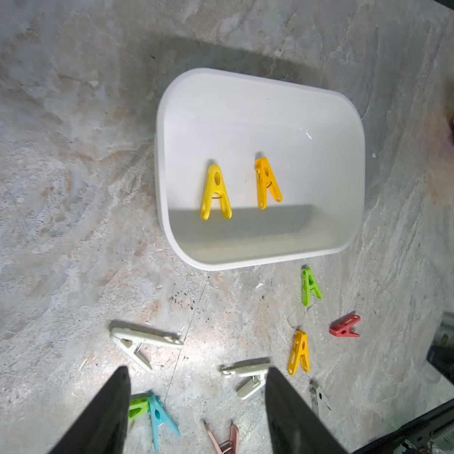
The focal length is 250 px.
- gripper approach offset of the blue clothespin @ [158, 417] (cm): 10.1
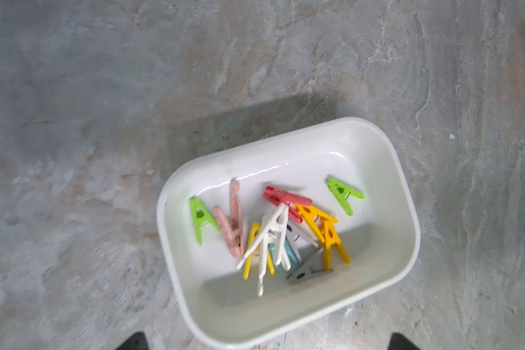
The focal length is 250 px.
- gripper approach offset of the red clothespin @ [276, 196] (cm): 19.8
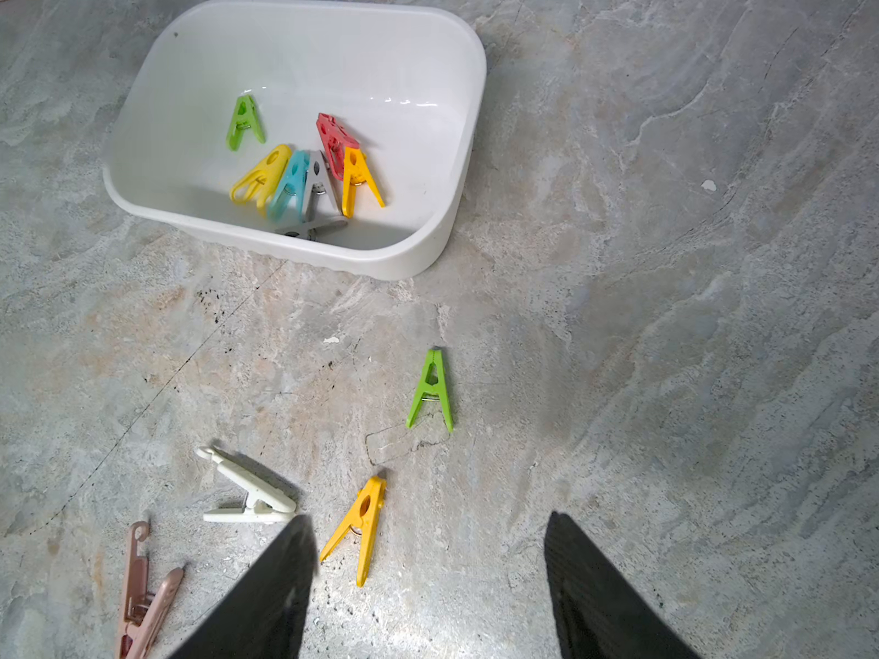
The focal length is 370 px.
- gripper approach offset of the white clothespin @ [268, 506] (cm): 10.1
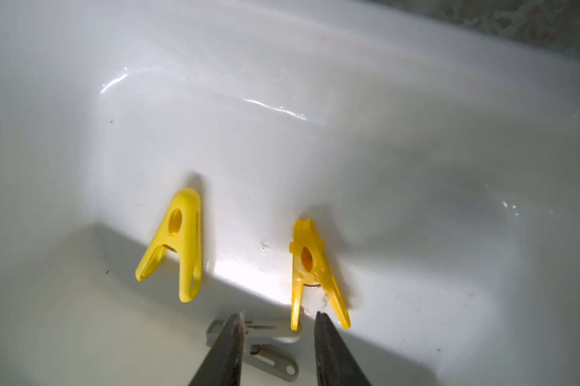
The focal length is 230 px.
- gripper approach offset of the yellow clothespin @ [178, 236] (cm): 3.4
